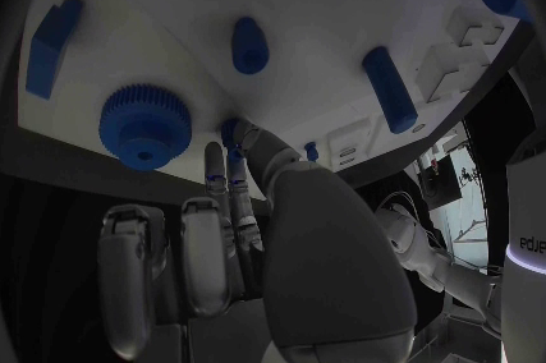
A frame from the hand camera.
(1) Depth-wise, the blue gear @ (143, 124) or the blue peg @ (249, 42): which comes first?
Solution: the blue peg
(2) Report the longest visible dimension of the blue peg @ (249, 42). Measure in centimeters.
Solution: about 1.8 centimeters
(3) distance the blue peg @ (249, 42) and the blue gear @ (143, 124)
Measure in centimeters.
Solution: about 6.9 centimeters
